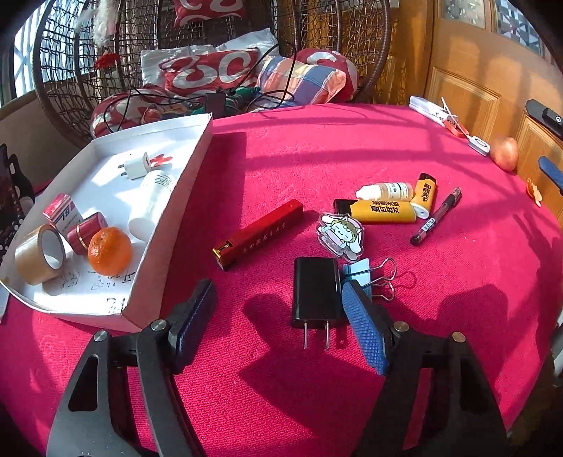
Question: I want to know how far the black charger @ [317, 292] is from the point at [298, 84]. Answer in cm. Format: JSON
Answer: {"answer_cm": 52}

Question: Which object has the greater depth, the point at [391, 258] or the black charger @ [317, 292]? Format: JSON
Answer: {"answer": "point at [391, 258]"}

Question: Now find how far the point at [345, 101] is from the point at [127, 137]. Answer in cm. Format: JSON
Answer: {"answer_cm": 47}

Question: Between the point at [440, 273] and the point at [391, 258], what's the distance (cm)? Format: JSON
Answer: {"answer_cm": 5}

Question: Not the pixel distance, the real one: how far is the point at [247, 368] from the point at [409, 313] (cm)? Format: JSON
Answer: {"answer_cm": 11}

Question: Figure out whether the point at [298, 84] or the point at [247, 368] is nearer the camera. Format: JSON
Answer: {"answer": "point at [247, 368]"}

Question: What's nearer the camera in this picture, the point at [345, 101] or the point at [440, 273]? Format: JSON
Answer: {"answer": "point at [440, 273]"}

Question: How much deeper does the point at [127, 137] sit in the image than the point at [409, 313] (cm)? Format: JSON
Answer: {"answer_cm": 16}

